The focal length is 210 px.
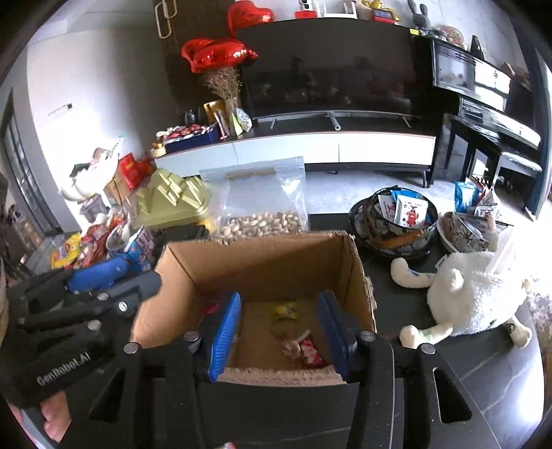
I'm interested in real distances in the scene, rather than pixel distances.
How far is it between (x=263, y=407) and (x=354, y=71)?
1644 millimetres

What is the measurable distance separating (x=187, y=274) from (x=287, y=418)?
257mm

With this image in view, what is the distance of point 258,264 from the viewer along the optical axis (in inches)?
10.80

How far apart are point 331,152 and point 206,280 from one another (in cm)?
114.3

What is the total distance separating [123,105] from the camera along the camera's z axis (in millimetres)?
1751

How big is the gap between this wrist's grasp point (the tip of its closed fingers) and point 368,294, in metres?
0.087

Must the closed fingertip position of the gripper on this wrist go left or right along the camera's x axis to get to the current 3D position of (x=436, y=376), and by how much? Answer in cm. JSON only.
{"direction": "right", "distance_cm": 5.9}

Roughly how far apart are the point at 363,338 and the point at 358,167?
1.348m

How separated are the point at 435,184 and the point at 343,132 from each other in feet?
2.731

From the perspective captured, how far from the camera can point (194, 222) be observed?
416 mm

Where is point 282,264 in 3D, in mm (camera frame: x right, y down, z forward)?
(4, 35, 272)

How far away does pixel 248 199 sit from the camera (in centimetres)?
41.0

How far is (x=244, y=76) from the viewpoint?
1.111 m

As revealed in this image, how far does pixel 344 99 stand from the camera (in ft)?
3.919

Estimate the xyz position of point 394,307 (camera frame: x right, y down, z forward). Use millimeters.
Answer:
(192, 116, 303)

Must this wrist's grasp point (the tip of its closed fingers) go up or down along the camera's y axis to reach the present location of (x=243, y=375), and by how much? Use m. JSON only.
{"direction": "down", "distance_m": 0.077}

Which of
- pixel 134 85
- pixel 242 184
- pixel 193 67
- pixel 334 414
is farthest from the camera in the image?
pixel 134 85

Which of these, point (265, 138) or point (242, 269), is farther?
point (265, 138)

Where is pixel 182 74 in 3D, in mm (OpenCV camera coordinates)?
(-751, -1261, 1156)

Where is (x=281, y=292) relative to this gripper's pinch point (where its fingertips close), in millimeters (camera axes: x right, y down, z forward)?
(1, 46, 189)

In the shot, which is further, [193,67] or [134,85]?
[134,85]

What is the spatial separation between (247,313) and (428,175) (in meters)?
1.496

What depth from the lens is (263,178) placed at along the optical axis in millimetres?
378

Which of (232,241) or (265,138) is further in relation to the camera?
(265,138)

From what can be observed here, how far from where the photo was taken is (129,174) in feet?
6.329

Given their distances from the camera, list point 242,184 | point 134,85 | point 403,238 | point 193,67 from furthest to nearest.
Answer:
point 134,85, point 193,67, point 242,184, point 403,238

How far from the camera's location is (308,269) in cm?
27.7
